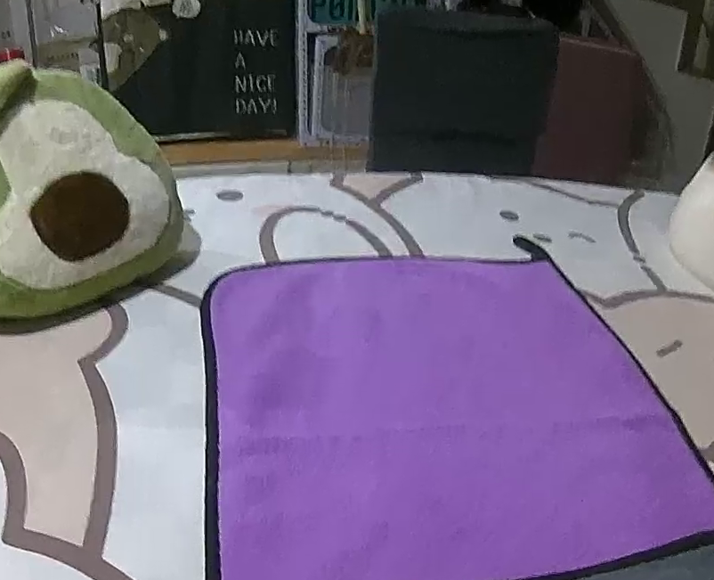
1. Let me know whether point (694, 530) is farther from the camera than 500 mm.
no
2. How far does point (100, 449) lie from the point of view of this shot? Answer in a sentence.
I'd say 337 mm.
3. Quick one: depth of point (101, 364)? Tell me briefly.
Roughly 398 mm.
